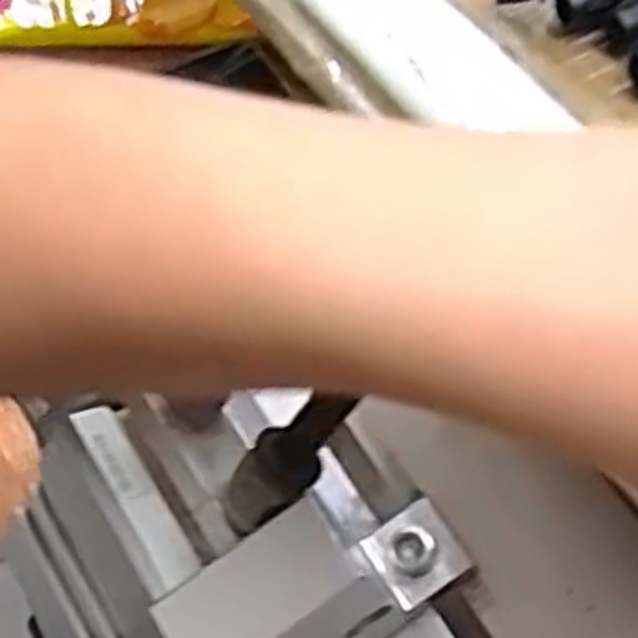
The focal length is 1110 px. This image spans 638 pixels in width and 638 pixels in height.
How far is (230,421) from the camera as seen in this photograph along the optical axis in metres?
0.25

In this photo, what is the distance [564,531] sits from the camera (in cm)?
27.2

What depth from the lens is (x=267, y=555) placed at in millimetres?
213

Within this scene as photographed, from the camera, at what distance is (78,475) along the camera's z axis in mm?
238

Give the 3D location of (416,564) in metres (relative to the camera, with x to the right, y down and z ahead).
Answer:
(0.023, 0.057, 0.258)

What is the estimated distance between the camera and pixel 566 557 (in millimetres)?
268

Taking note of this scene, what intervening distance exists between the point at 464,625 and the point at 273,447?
7.7cm

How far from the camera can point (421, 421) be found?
0.29m

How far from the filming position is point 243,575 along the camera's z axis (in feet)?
0.70

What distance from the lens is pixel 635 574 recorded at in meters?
0.26

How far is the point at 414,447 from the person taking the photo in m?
0.29

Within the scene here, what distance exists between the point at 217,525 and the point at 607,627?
9.7 cm

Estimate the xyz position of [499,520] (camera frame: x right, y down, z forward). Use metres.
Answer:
(0.045, 0.050, 0.276)

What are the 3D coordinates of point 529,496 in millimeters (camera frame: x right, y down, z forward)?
(53, 44, 278)

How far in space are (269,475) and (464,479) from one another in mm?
78
